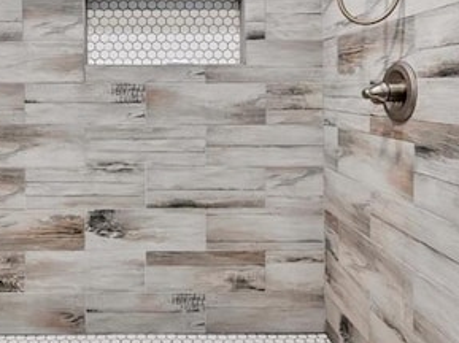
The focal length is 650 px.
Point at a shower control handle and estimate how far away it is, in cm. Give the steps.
Pixel: (394, 91)
Edge pixels: (391, 119), (401, 61)
Size in the image = √((401 - 391)² + (119 - 61)²) = 59 px
Real size ≈ 17.9 cm
Distance = focal length × real size / size in the image = 650 × 17.9 / 59 = 197.2 cm
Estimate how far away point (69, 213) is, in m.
2.654
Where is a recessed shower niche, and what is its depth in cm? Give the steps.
Pixel: (164, 29)
Edge pixels: (88, 29), (242, 29)
Size in the image = 242 - 88 = 154 px
Real size ≈ 64.4 cm
Distance = focal length × real size / size in the image = 650 × 64.4 / 154 = 271.8 cm
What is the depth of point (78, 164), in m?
2.654
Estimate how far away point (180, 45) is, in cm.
269.8
